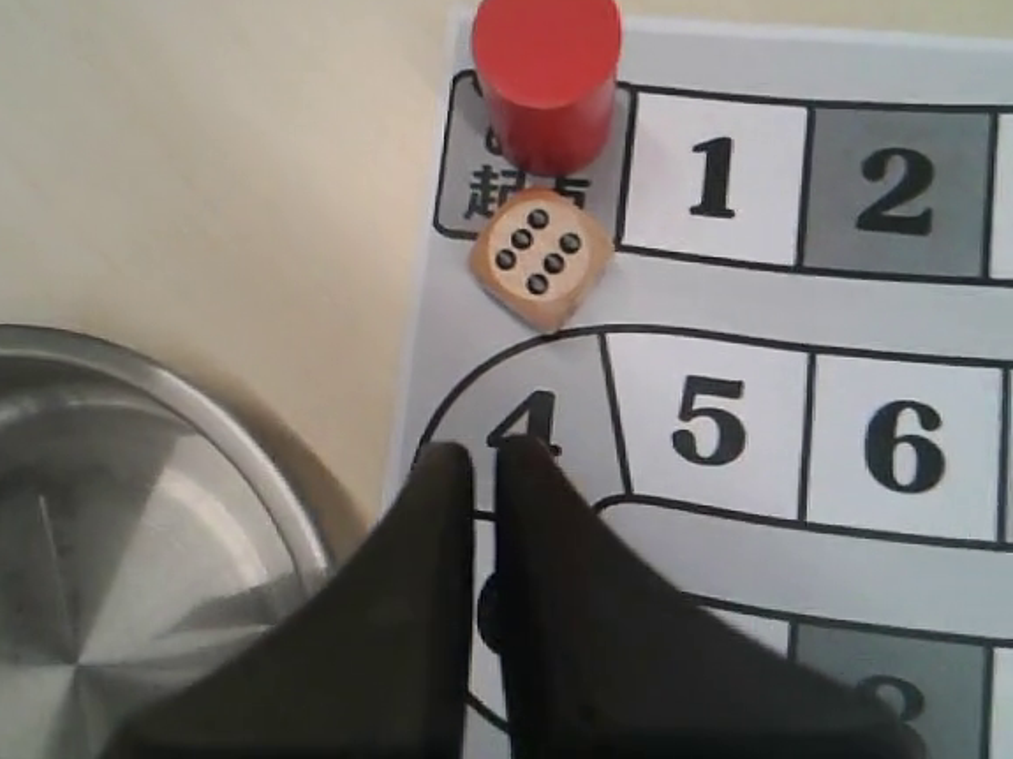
From the look of it, the board is 230mm from the camera.
In reality, the die is 29mm wide.
From the board at (925, 284) to the die at (538, 257) it is 104mm.
The steel bowl sits 205mm from the camera.
